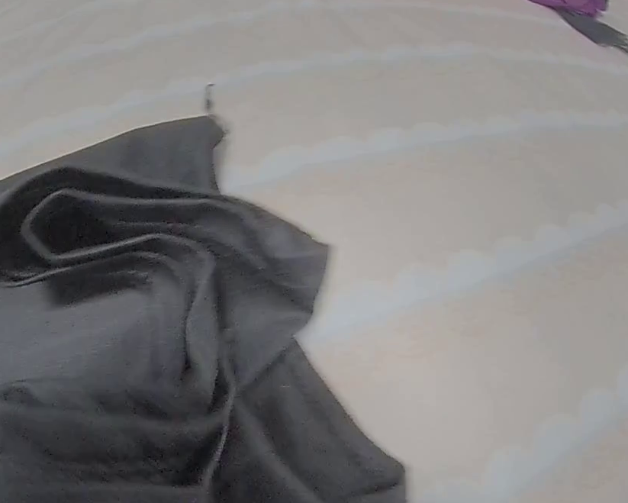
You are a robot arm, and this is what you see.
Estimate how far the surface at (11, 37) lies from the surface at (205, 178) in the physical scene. About 248 millimeters
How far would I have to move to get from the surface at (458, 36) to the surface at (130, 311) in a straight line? About 317 millimeters
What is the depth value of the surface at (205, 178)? About 156 millimeters
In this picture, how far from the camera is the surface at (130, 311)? About 116 millimeters
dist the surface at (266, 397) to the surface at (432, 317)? About 72 millimeters
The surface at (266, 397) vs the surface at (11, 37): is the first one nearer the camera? Yes
